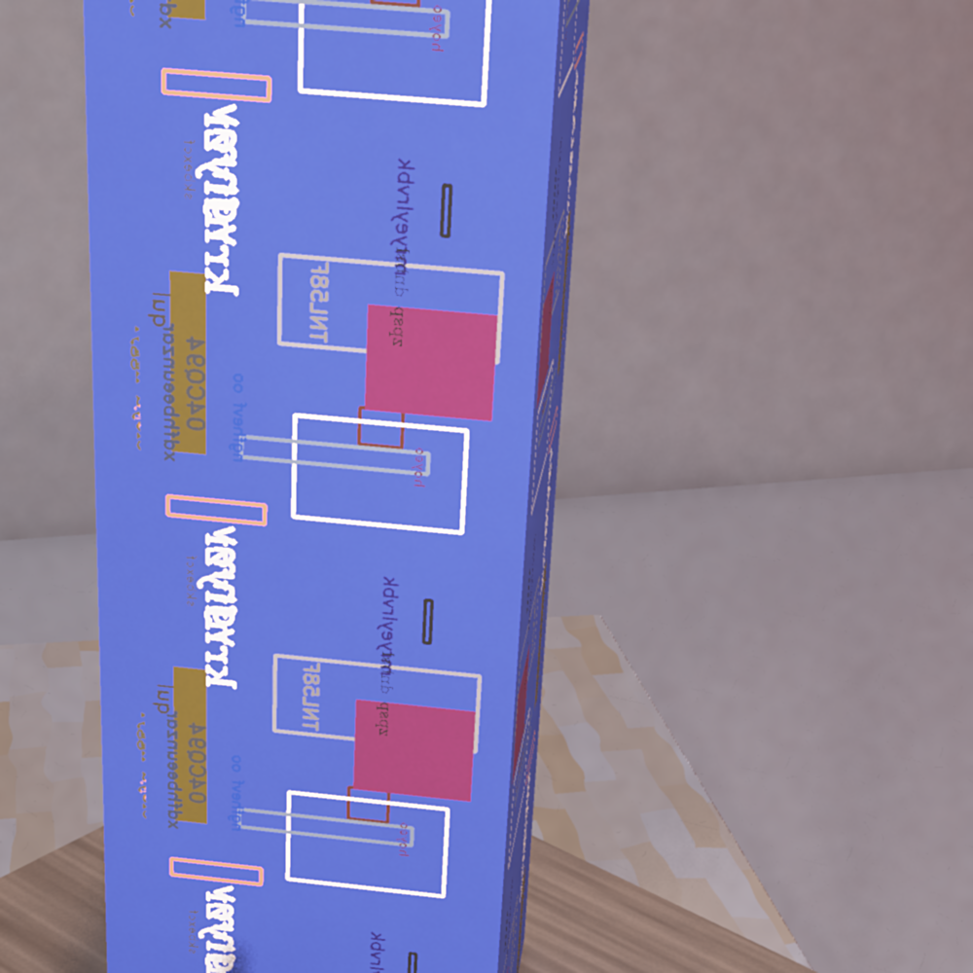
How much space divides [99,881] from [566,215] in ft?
0.635

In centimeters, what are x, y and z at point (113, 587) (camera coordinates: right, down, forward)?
(-6.2, 1.7, 33.2)

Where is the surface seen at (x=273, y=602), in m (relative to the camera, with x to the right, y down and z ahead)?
(-0.035, 0.019, 0.329)

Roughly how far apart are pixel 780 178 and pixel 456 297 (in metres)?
3.139

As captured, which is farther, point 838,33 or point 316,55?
point 838,33

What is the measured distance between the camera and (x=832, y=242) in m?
3.443

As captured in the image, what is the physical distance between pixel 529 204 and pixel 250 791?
0.114 meters

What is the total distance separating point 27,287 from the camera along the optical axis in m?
3.054

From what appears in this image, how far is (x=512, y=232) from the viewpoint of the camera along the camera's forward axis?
0.988 feet

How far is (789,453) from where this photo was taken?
11.746 ft

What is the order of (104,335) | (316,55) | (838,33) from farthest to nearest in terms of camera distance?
1. (838,33)
2. (104,335)
3. (316,55)

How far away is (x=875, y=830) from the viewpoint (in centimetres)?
252.8

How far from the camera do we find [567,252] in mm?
361

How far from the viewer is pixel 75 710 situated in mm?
1425

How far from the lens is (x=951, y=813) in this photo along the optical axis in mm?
2574

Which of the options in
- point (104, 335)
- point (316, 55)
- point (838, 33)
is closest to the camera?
point (316, 55)

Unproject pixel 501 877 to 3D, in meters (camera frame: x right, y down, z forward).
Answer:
(0.003, 0.067, 0.344)

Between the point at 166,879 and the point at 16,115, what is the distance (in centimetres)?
274.5

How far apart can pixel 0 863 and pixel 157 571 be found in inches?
38.25

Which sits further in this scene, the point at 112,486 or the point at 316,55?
the point at 112,486

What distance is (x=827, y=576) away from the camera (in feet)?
10.603

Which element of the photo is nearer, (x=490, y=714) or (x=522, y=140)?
(x=522, y=140)

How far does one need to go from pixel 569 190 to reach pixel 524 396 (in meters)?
0.055
